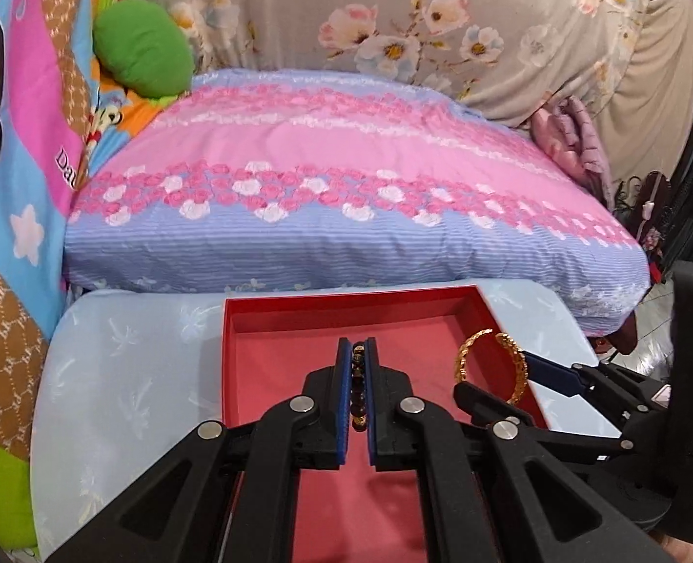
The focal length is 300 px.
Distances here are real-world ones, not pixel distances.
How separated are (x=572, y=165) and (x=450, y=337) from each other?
0.905 meters

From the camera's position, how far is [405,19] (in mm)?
665

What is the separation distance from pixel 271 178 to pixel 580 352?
483 millimetres

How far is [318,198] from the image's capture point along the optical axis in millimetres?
364

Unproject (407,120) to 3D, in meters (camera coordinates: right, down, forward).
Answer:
(0.152, -0.406, 0.672)

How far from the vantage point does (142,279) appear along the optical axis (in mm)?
292

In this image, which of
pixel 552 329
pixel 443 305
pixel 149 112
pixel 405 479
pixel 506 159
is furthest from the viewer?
pixel 506 159

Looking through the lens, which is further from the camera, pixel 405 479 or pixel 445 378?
pixel 445 378

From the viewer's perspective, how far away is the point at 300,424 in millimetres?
71

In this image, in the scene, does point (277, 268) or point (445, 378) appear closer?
point (445, 378)

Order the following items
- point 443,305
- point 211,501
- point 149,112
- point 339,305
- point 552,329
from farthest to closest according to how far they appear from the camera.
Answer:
point 149,112, point 552,329, point 443,305, point 339,305, point 211,501

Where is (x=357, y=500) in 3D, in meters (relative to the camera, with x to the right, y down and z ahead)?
(0.007, 0.164, 0.181)

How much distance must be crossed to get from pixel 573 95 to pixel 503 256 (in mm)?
985

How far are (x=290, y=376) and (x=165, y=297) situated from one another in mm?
156

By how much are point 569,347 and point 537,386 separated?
0.328 ft

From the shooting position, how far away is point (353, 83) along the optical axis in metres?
0.796

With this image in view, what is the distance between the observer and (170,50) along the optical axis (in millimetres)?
466

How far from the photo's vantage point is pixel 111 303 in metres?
0.249

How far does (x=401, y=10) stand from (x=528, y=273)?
0.865 metres

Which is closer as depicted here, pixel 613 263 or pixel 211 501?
pixel 211 501

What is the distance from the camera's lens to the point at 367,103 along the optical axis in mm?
710

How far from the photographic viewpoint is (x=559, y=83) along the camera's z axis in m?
0.724

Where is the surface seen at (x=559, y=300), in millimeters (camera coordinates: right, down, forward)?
(318, 33, 369)
